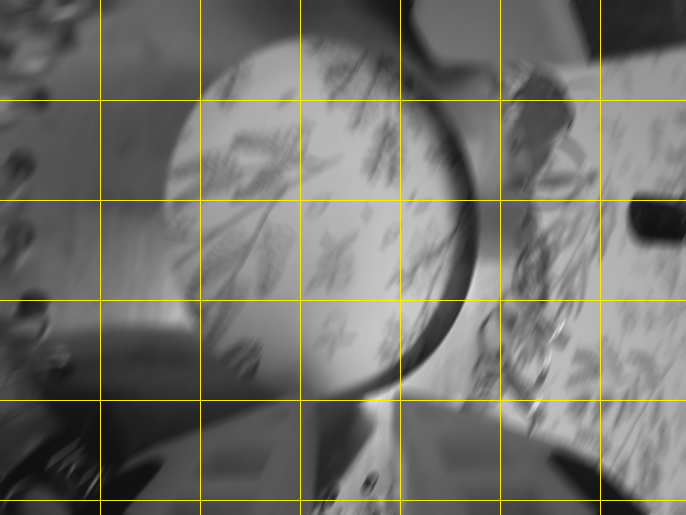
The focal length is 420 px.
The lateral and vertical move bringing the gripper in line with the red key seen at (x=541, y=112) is 7.0cm right and 5.3cm up.
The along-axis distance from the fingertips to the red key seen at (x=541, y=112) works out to 9.1cm.
